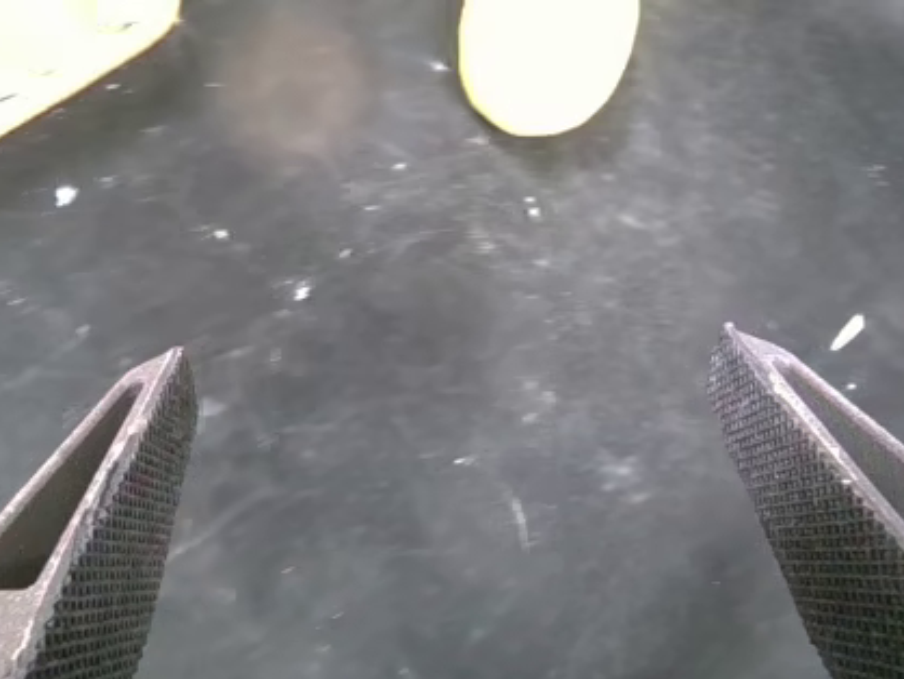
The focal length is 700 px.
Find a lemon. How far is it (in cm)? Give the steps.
Position in the image: (548, 61)
Opposite edges: (457, 68), (626, 68)
Size in the image = 626 - 457 = 169 px
Real size ~ 6.7 cm
Distance from the camera = focal length * real size / size in the image = 700 * 6.7 / 169 = 27.8 cm
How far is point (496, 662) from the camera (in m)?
0.238
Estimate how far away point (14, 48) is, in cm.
23.1
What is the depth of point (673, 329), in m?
0.283
